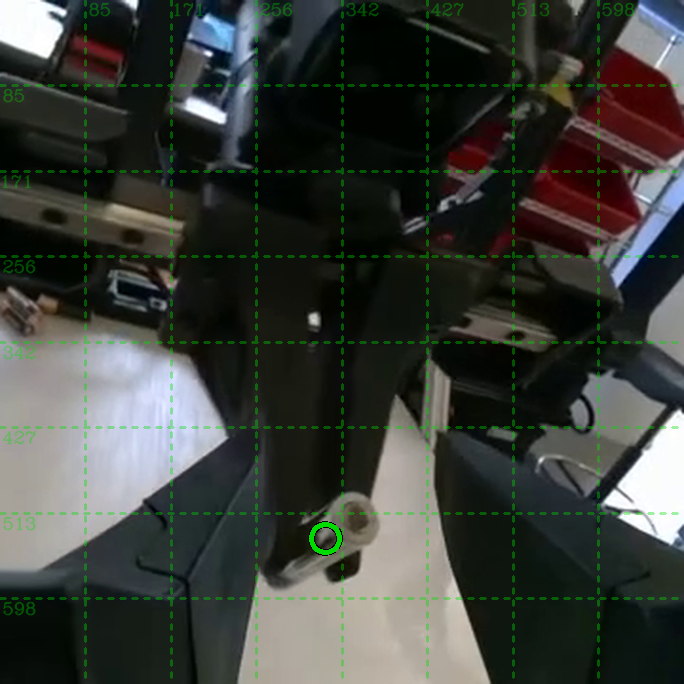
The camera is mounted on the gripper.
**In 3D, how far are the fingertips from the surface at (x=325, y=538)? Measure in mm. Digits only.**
27

